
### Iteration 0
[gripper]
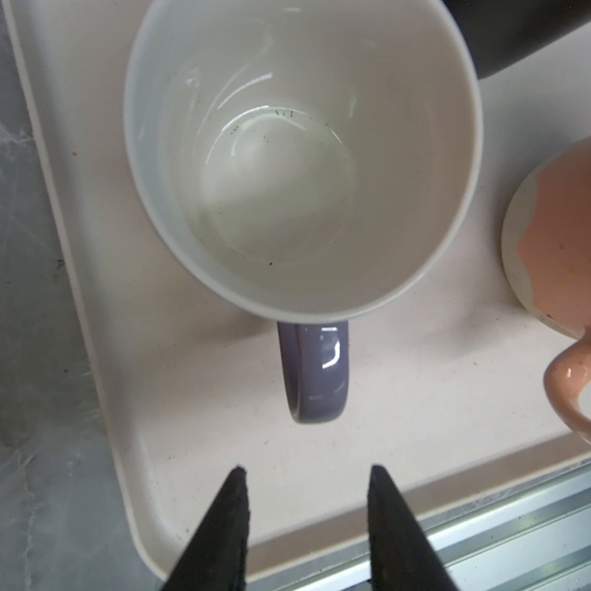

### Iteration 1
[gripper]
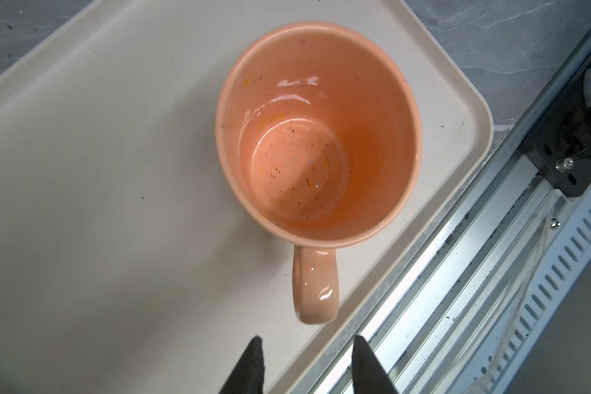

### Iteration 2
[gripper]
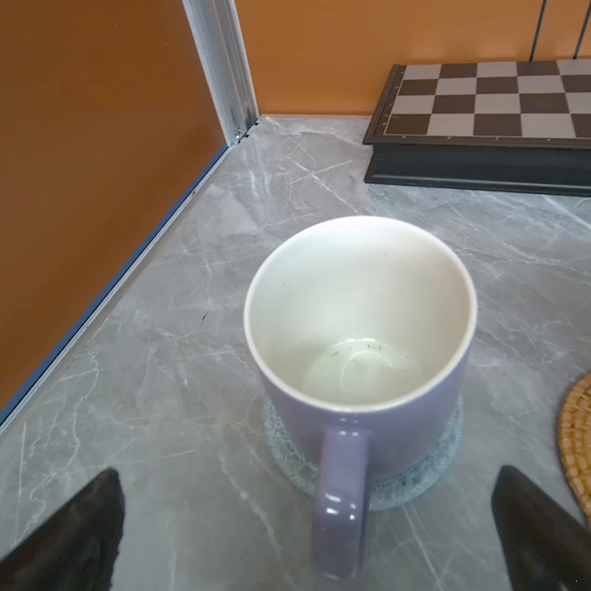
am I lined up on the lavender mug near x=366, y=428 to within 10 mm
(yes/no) No.
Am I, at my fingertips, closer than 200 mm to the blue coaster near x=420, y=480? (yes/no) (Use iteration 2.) Yes.
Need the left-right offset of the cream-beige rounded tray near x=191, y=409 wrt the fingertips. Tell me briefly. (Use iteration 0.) 51 mm to the left.
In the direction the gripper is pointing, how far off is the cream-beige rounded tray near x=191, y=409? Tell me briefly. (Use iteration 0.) Close to 66 mm.
